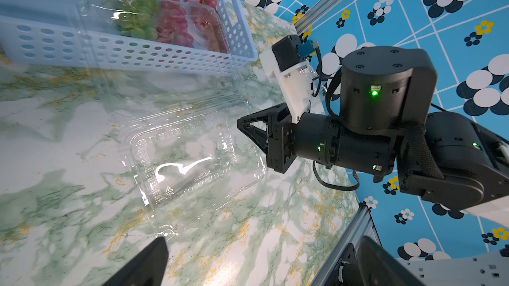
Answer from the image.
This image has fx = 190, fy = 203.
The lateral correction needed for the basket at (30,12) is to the left.
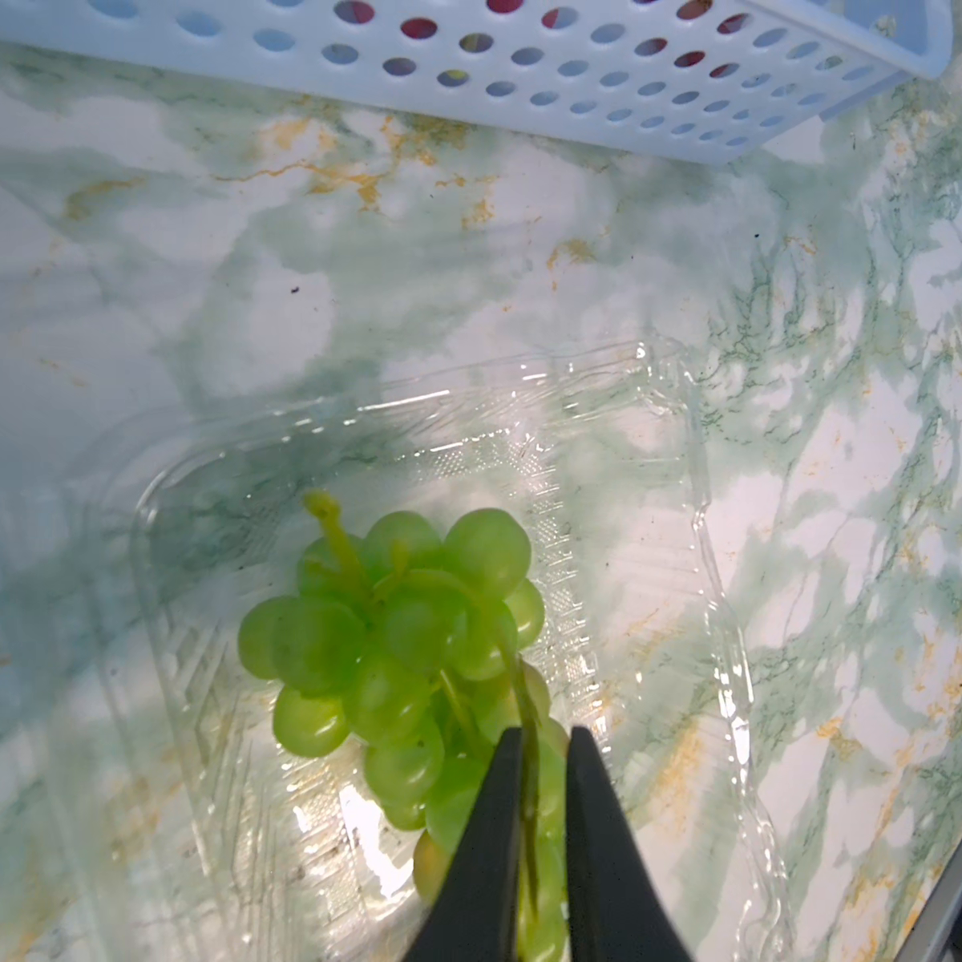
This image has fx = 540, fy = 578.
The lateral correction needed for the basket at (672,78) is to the right.
